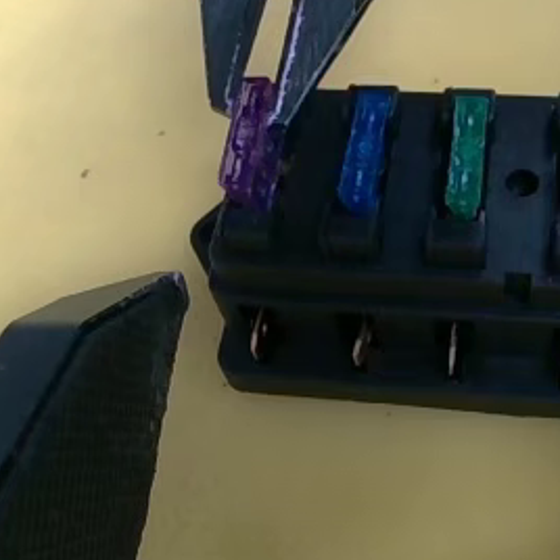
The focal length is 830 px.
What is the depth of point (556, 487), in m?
0.124
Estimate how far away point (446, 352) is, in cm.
12.7
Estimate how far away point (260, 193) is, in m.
0.118
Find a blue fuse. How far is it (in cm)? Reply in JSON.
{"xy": [372, 109], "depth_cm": 12.4}
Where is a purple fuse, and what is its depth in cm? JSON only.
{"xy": [251, 157], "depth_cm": 11.7}
